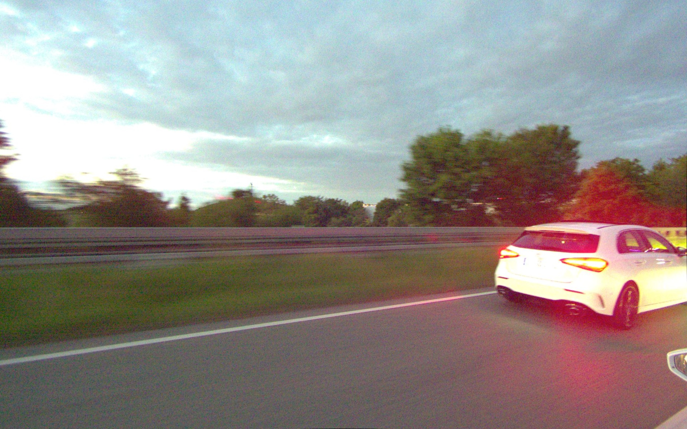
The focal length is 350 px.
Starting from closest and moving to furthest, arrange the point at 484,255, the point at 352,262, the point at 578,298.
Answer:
the point at 578,298
the point at 484,255
the point at 352,262

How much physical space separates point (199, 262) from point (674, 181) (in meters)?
62.9

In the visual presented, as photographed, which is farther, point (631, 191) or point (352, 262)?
point (631, 191)

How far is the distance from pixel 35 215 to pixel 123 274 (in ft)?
45.6

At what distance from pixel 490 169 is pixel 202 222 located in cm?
2537

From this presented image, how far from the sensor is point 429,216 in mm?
27885

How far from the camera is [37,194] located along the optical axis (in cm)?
1604

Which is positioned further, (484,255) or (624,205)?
(624,205)

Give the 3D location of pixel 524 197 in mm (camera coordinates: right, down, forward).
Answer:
(16985, -1825, 33620)

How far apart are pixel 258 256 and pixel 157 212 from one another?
1333 cm

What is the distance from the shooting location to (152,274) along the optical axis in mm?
5934

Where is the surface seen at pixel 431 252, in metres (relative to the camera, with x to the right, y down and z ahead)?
(2.50, 0.99, 10.29)

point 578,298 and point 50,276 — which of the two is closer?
point 578,298

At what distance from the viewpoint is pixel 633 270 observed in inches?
193

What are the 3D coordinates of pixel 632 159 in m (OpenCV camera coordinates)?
(37.54, -7.28, 46.14)

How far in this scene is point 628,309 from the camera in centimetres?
493

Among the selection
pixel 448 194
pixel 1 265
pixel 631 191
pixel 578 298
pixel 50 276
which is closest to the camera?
pixel 578 298

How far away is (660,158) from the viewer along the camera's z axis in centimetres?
5550

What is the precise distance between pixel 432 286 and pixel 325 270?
2153 mm

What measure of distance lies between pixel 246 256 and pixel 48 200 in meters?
14.7

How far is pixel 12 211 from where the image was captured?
1556 cm

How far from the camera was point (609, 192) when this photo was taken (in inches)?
1764

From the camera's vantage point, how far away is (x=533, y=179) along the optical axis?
3235 centimetres
